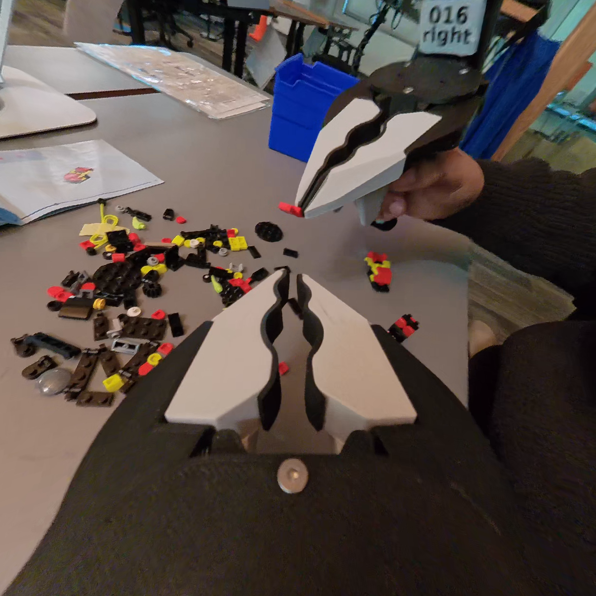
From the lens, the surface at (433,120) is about 15.5 cm away.
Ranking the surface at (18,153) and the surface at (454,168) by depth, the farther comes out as the surface at (18,153).
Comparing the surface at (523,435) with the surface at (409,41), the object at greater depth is the surface at (409,41).
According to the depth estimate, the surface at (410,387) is 7.2 cm from the camera.
